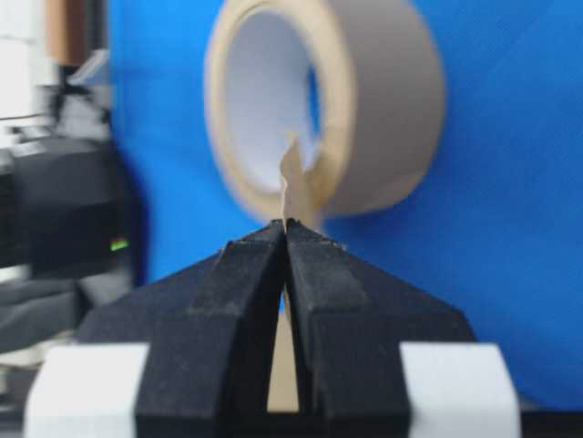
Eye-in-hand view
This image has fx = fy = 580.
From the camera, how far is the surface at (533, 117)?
199 mm
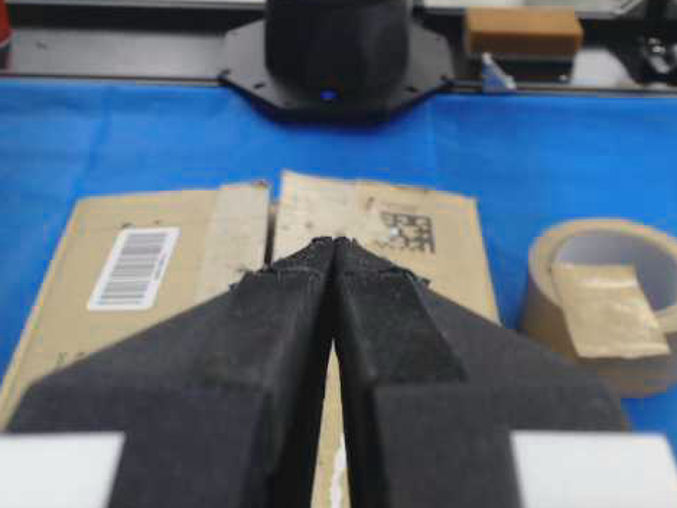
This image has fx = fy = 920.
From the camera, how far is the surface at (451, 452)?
67 mm
